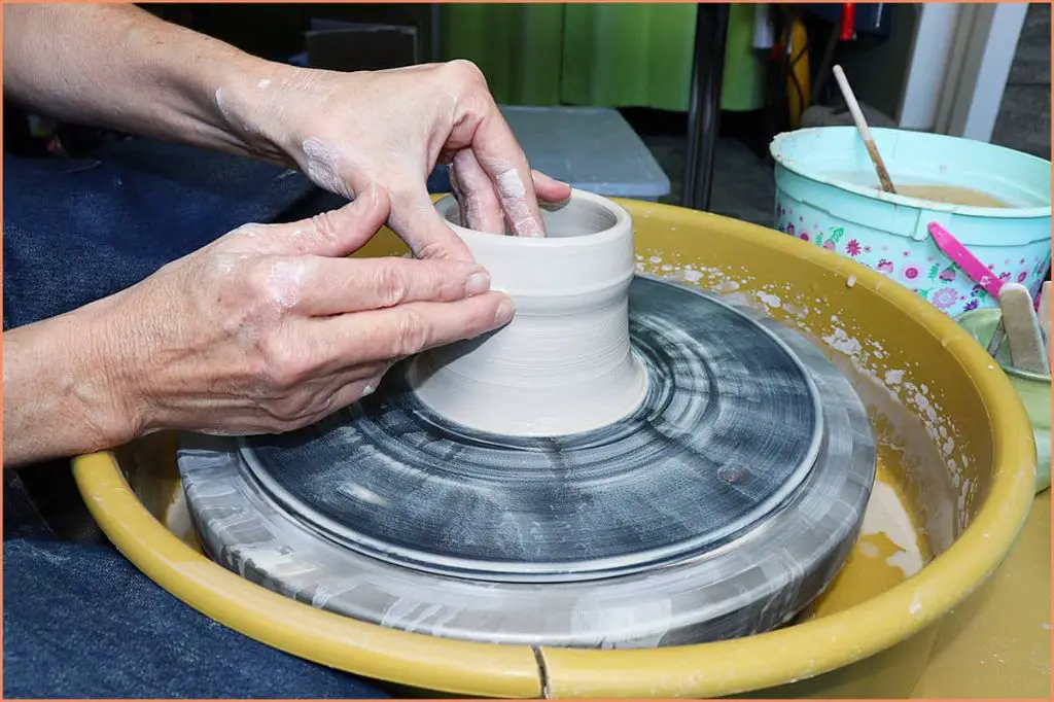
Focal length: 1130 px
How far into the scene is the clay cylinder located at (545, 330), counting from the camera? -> 57.5 centimetres
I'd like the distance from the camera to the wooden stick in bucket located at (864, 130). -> 85.2 centimetres
